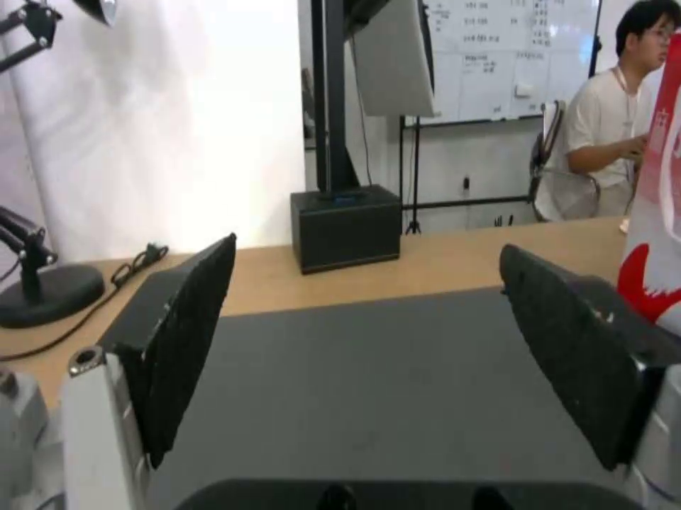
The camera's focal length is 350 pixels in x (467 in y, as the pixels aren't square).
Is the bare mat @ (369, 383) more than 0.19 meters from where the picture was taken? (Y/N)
Y.
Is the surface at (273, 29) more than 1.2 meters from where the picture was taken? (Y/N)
N.
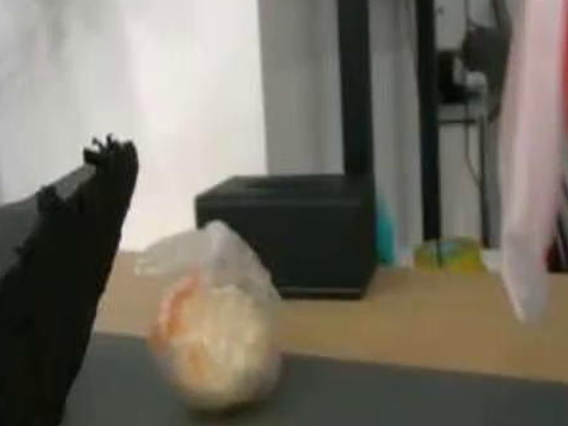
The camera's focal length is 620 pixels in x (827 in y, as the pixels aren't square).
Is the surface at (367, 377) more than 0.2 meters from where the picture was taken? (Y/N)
Y.
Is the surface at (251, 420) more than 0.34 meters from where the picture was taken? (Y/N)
Y.
